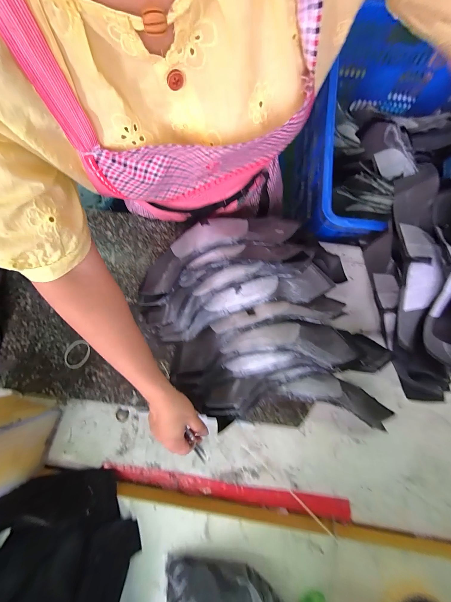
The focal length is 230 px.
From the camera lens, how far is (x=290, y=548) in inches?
14.50

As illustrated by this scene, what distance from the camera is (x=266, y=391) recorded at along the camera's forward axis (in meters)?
0.369

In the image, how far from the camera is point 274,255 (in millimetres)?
393

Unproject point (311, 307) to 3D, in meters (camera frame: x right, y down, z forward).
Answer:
(0.155, 0.011, 0.416)

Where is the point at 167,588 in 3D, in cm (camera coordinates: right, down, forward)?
(-8.8, 43.8, 35.6)

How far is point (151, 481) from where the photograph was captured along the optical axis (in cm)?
41.2

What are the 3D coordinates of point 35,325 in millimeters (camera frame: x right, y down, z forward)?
(-364, 47, 446)

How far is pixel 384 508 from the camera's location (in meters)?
0.396

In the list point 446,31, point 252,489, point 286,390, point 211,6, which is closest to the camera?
point 211,6

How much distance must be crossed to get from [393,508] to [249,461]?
0.252m

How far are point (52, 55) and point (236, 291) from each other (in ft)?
1.026

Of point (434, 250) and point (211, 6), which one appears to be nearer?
point (211, 6)

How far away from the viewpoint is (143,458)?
0.423 metres

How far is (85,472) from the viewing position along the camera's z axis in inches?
16.37

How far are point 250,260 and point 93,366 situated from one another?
0.349 metres

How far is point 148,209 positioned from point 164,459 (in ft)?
1.531

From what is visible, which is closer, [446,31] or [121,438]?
[446,31]

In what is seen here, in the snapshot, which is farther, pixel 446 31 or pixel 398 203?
pixel 398 203

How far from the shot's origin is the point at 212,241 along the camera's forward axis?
394 millimetres

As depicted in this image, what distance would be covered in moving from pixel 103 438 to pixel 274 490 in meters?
0.320

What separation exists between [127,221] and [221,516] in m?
0.575

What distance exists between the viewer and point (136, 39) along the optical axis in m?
0.139

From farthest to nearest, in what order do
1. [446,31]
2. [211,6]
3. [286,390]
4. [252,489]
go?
[252,489], [286,390], [446,31], [211,6]
